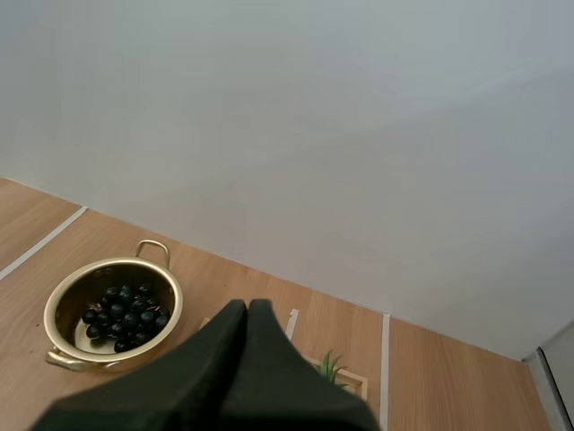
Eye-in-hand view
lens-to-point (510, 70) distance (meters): 0.371
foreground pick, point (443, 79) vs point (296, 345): point (443, 79)
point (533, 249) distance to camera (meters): 0.490
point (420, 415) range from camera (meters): 0.506
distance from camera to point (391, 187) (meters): 0.486
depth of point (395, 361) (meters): 0.568
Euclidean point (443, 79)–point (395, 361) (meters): 0.430
